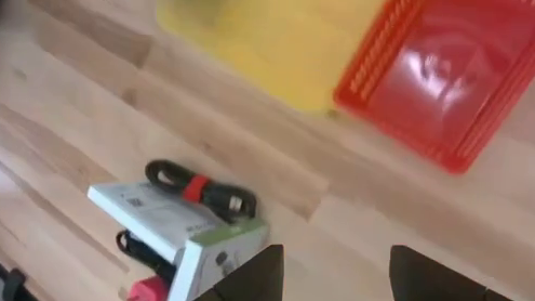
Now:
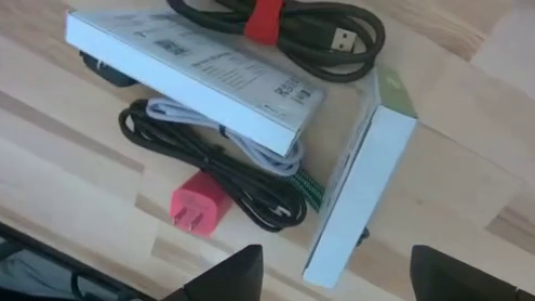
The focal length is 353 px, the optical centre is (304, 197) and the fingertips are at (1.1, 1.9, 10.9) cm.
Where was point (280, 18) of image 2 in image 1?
[202, 190]
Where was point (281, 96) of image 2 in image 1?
[186, 232]
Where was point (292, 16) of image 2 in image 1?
[208, 189]
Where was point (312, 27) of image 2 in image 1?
[218, 195]
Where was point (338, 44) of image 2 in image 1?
[233, 205]
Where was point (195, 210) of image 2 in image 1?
[143, 298]
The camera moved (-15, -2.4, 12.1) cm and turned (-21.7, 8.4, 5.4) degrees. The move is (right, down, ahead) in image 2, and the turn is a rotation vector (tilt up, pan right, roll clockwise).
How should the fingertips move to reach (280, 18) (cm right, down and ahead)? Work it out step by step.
In image 1: (202, 190)
Lens distortion: small
With the camera's turn undone = (202, 190) rotated by (21.7, -8.4, -5.4) degrees = (124, 58)
Shift in x = 124 - 280 = -156 px
Pixels from centre = 124 - 304 = -180 px
Depth = (focal length * move right - pixels from centre * move ahead) / shift = (353 * (-15) - (-180) * 12.1) / (-156) = (-5295 - (-2178)) / (-156) = -3117 / (-156) = 20.0 cm
Right of the camera = (x - centre x) * depth / focal length = (280 - 304) * 20.0 / 353 = -1.4 cm
Down from the camera = (y - centre y) * depth / focal length = (18 - 197) * 20.0 / 353 = -10.1 cm
From the fingertips = (right, down, depth) - fingertips = (-1.4, -10.1, 20.0) - (1.1, 1.9, 10.9) = (-2.5, -12.0, 9.1) cm
Between the fingers? no
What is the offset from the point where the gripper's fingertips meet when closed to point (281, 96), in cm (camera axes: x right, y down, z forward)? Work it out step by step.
In image 1: (186, 232)
Lens distortion: small
With the camera's turn undone = (186, 232) rotated by (21.7, -8.4, -5.4) degrees = (118, 108)
Shift in x = 118 - 281 = -163 px
Pixels from centre = 118 - 304 = -186 px
Depth = (focal length * move right - pixels from centre * move ahead) / shift = (353 * (-15) - (-186) * 12.1) / (-163) = (-5295 - (-2250.6)) / (-163) = -3044.4 / (-163) = 18.7 cm
Right of the camera = (x - centre x) * depth / focal length = (281 - 304) * 18.7 / 353 = -1.2 cm
Down from the camera = (y - centre y) * depth / focal length = (96 - 197) * 18.7 / 353 = -5.4 cm
From the fingertips = (right, down, depth) - fingertips = (-1.2, -5.4, 18.7) - (1.1, 1.9, 10.9) = (-2.3, -7.3, 7.8) cm
Between the fingers? no
